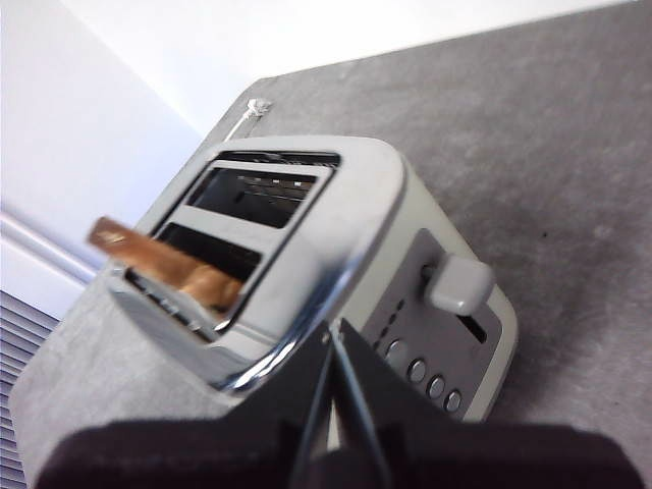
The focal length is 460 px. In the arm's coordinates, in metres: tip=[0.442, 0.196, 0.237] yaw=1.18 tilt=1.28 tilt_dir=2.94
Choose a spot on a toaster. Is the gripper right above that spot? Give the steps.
Toaster: at (329, 228)
Going straight down, the gripper lands: below the picture
Offset right in the picture ≈ -0.020 m
Offset up in the picture ≈ 0.093 m
Picture right, in the arm's axes = (cos(yaw), sin(yaw)) = (cos(1.18), sin(1.18)) = (0.381, 0.925)
Picture up, in the arm's axes = (-sin(yaw), cos(yaw)) = (-0.925, 0.381)
Move = offset right × picture right + offset up × picture up = -0.020 × (0.381, 0.925) + 0.093 × (-0.925, 0.381) = (-0.094, 0.017) m
Target = tip + move = (0.442, 0.196) + (-0.094, 0.017) = (0.348, 0.213) m
Distance to move = √((-0.094)² + 0.017²) = 0.096 m
Lined up (within 0.02 m)? 0.096 ≥ 0.02, so no
